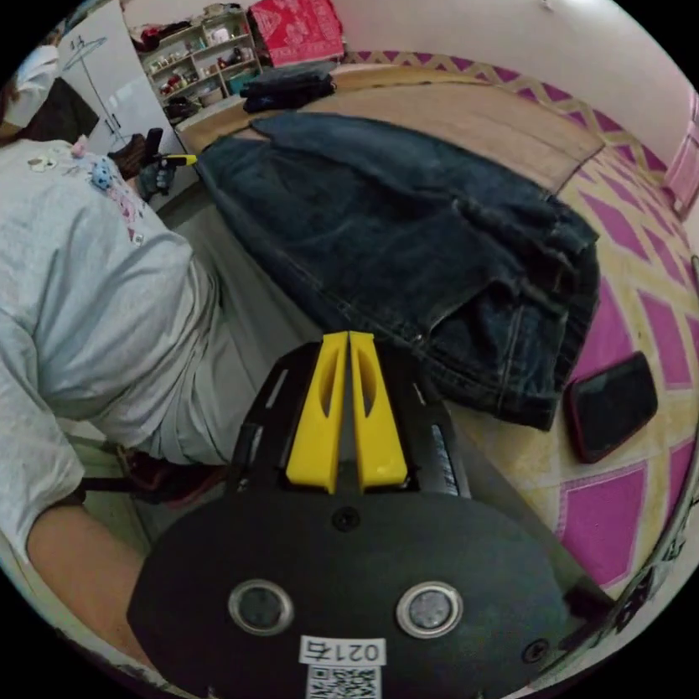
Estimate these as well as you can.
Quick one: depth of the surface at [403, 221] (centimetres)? around 32.0cm
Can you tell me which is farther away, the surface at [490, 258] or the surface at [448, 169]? the surface at [448, 169]
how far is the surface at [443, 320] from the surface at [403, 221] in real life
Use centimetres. around 17.3cm
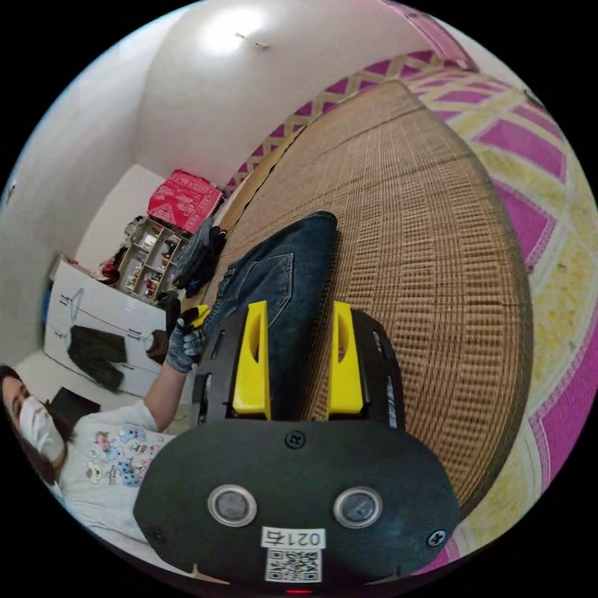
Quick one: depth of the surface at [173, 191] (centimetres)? around 223.6cm
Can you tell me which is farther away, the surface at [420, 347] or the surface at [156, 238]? the surface at [156, 238]
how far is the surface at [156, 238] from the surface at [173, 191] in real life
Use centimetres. around 91.3cm
